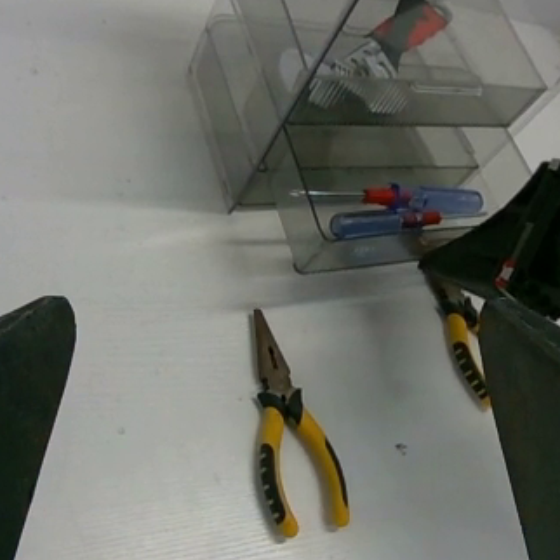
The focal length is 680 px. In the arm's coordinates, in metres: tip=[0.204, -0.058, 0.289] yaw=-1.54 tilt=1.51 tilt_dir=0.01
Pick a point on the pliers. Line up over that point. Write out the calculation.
Pliers: pixel (280, 400)
Going straight down, the gripper lands at: (72, 555)
Offset right in the image ~ 0.119 m
Offset up in the image ~ 0.107 m
Image right, in the arm's axes = (cos(yaw), sin(yaw)) = (cos(-1.54), sin(-1.54)) = (0.031, -1.000)
Image up, in the arm's axes = (-sin(yaw), cos(yaw)) = (1.000, 0.031)
Move = offset right * image right + offset up * image up = 0.119 * (0.031, -1.000) + 0.107 * (1.000, 0.031) = (0.111, -0.116) m
Target = tip + move = (0.204, -0.058) + (0.111, -0.116) = (0.315, -0.174) m
Length of the move = sqrt(0.111**2 + (-0.116)**2) = 0.161 m
Lined up before moving (within 0.02 m)? 0.161 >= 0.02, so no
